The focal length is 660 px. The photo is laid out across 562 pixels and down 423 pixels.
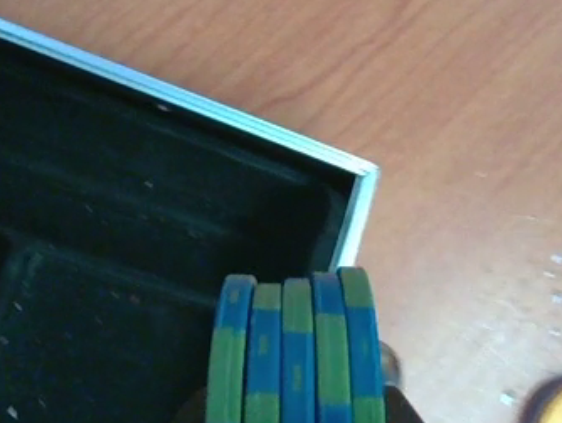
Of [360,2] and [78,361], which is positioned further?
[360,2]

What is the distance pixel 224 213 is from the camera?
0.201m

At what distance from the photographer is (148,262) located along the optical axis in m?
0.198

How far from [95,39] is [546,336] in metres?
0.193

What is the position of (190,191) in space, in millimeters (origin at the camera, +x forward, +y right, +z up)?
(199, -27, 6)

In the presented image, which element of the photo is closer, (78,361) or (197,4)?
(78,361)

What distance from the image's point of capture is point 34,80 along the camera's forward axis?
0.182m

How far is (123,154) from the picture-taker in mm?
193

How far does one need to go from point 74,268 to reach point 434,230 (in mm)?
124

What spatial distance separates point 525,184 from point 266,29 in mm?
113

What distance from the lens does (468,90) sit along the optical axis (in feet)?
0.794

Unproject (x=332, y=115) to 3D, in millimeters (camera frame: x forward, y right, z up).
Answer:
(229, 18, 34)

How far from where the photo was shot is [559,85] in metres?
0.251

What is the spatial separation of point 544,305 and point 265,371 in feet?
0.678

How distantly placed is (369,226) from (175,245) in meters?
0.070

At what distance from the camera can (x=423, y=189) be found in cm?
23.7

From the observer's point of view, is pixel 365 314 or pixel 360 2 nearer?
pixel 365 314

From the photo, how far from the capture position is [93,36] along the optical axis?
211mm

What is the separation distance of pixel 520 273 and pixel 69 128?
0.167 meters

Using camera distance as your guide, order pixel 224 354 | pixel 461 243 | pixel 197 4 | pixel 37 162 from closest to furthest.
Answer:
pixel 224 354
pixel 37 162
pixel 197 4
pixel 461 243

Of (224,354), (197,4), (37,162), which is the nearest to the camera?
(224,354)

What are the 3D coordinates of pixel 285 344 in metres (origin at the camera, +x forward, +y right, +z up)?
(0.071, 0.000, -0.014)

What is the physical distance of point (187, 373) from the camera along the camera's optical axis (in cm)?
20.3
